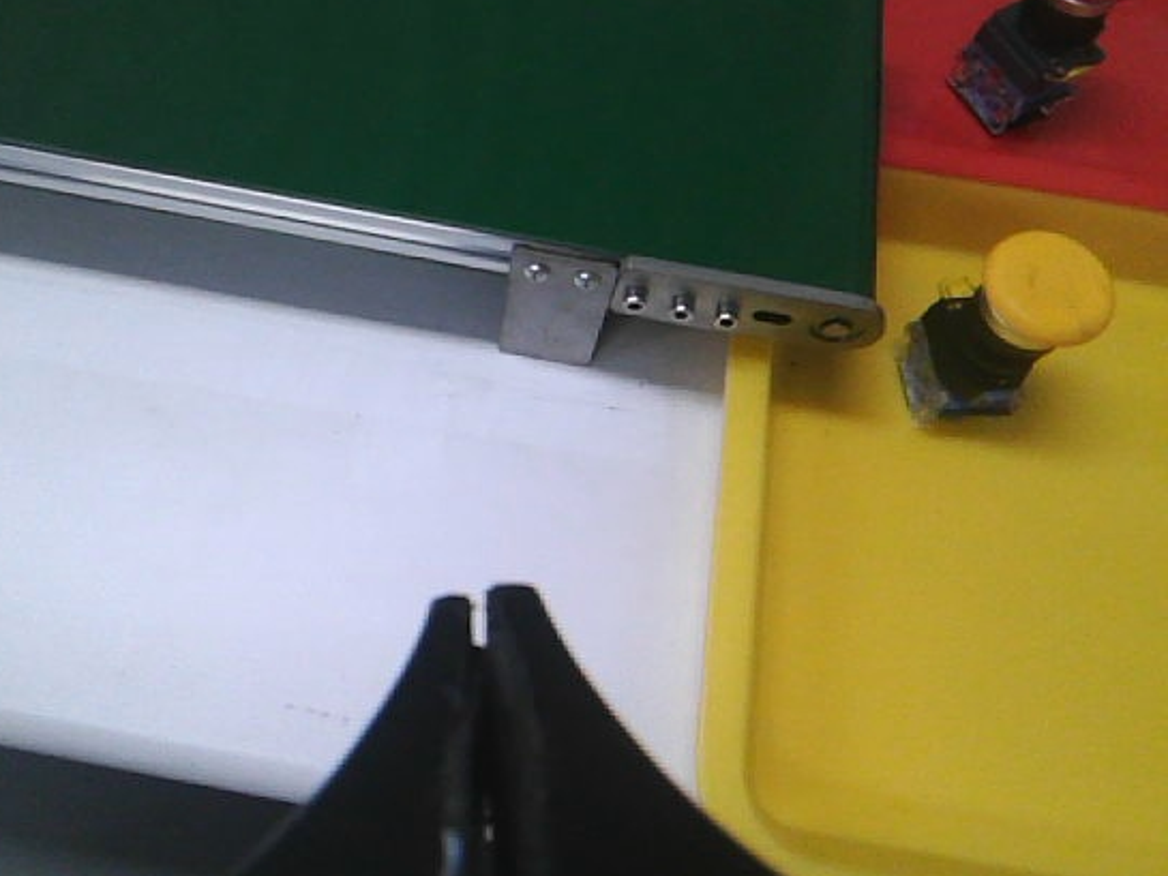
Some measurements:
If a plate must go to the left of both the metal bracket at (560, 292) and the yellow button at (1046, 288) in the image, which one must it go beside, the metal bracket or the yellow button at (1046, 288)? the metal bracket
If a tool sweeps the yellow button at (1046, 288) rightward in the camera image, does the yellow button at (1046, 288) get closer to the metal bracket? no
